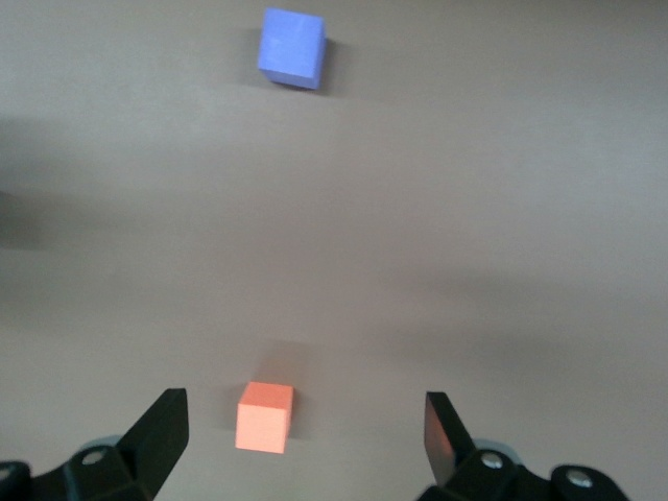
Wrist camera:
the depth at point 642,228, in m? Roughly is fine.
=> The depth is 0.50 metres.
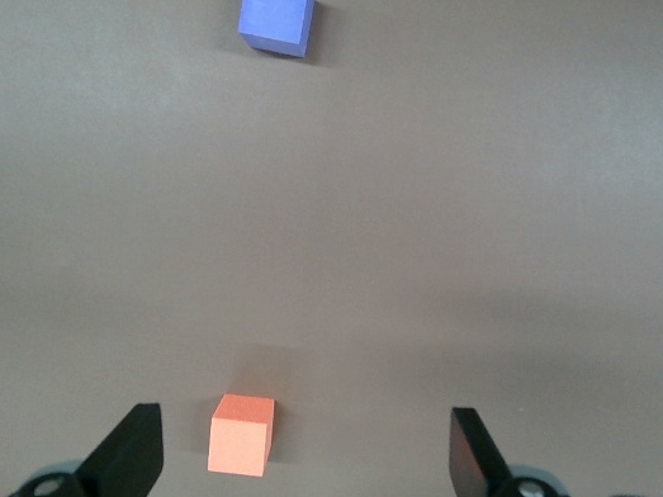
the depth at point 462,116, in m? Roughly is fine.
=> The depth is 0.52 metres.
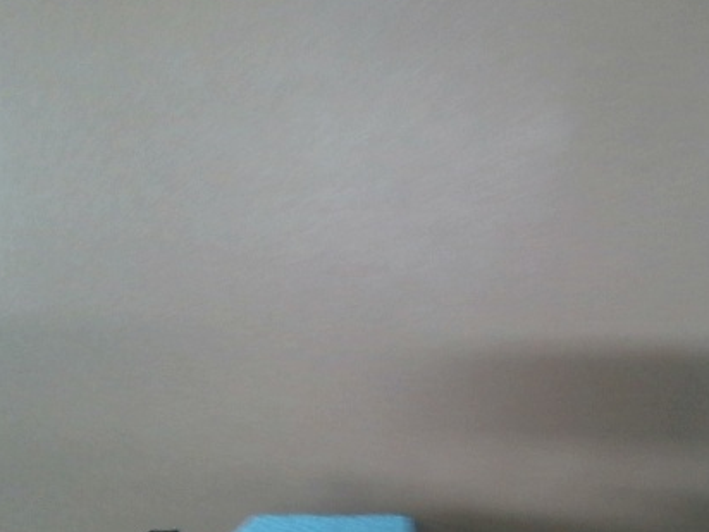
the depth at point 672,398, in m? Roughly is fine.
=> The depth is 0.21 metres.
